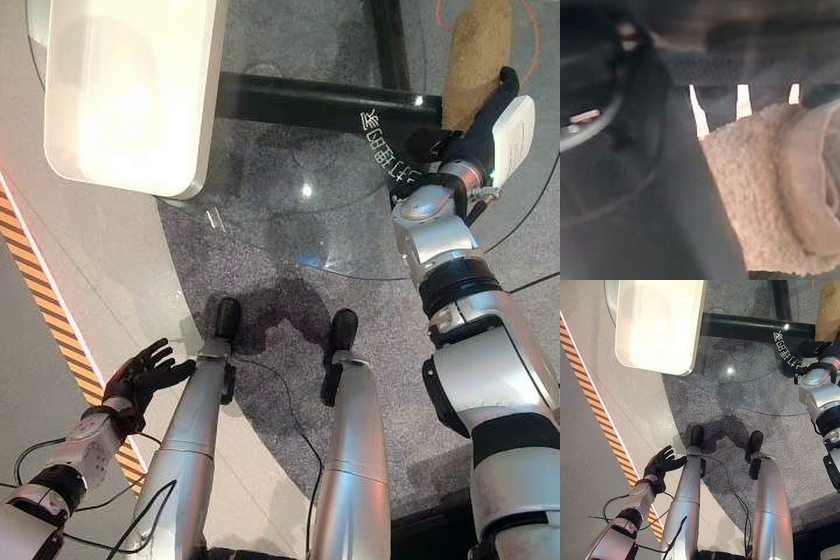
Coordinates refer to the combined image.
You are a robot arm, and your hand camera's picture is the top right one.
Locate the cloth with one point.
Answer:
[801,187]

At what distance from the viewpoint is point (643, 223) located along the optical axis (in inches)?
2.10

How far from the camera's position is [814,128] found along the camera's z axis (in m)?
0.101

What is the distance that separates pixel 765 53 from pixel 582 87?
27 millimetres

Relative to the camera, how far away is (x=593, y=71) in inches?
2.07

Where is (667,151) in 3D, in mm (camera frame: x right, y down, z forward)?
(-5, 2, 54)

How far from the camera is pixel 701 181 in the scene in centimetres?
6.0

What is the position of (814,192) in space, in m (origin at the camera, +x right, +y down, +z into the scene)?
(0.034, 0.016, 0.100)

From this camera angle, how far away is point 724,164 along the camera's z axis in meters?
0.103

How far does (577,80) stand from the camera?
0.053m

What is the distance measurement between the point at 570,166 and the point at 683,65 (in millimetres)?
23

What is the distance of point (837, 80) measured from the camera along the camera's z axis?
0.208ft

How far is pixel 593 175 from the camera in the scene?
50mm

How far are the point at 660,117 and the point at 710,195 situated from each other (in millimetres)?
18

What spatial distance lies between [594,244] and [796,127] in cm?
6.8
